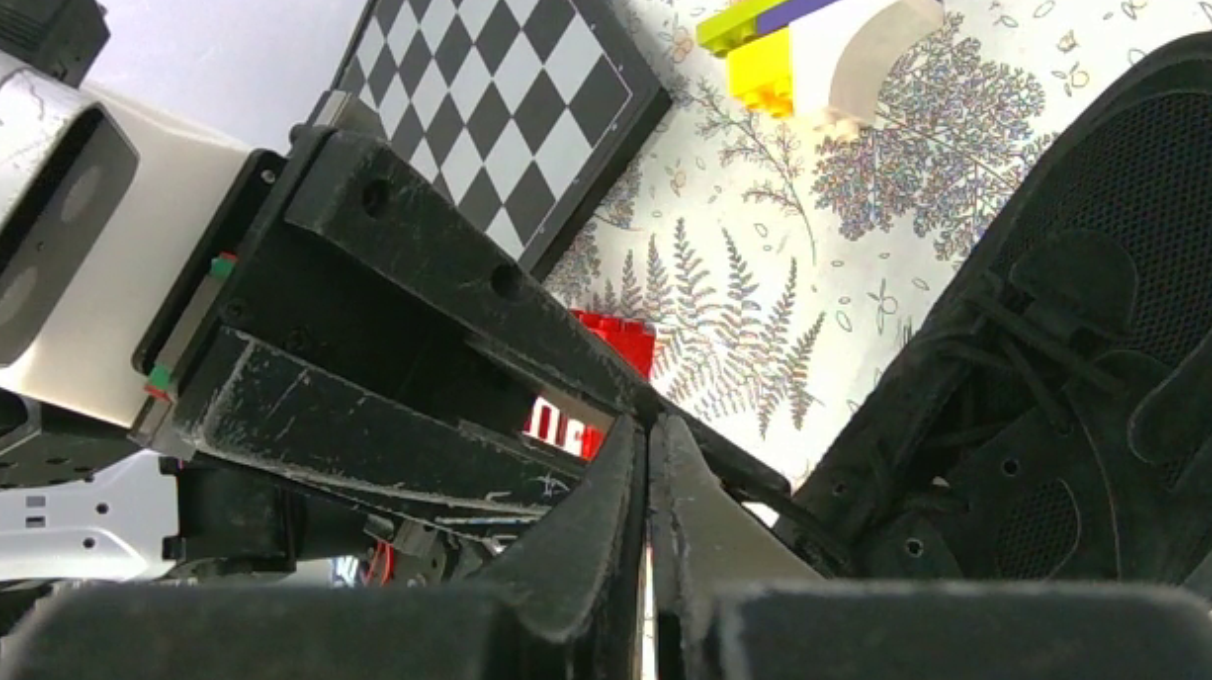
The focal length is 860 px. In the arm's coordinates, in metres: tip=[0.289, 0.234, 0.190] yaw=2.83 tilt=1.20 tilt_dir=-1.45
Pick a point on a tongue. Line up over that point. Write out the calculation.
Tongue: at (1074, 273)
Going straight down, the gripper lands at: (936, 435)
Error right in the image: about 0.032 m
Error up in the image: about 0.039 m
Image right, in the arm's axes = (cos(yaw), sin(yaw)) = (cos(2.83), sin(2.83)) = (-0.952, 0.307)
Image up, in the arm's axes = (-sin(yaw), cos(yaw)) = (-0.307, -0.952)
Move = error right * image right + error up * image up = 0.032 * (-0.952, 0.307) + 0.039 * (-0.307, -0.952) = (-0.042, -0.027) m
New position = tip + move = (0.289, 0.234) + (-0.042, -0.027) = (0.247, 0.207) m
Distance to move = sqrt((-0.042)^2 + (-0.027)^2) = 0.050 m
Lined up to begin with (within 0.02 m)? 0.050 >= 0.02, so no
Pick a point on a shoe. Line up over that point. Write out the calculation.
Shoe: at (1120, 412)
Going straight down, the gripper lands at: (936, 435)
Error right in the image: about 0.038 m
Error up in the image: about 0.005 m
Image right, in the arm's axes = (cos(yaw), sin(yaw)) = (cos(2.83), sin(2.83)) = (-0.952, 0.307)
Image up, in the arm's axes = (-sin(yaw), cos(yaw)) = (-0.307, -0.952)
Move = error right * image right + error up * image up = 0.038 * (-0.952, 0.307) + 0.005 * (-0.307, -0.952) = (-0.038, 0.007) m
New position = tip + move = (0.289, 0.234) + (-0.038, 0.007) = (0.251, 0.241) m
Distance to move = sqrt((-0.038)^2 + 0.007^2) = 0.039 m
Lined up to begin with (within 0.02 m)? 0.039 >= 0.02, so no
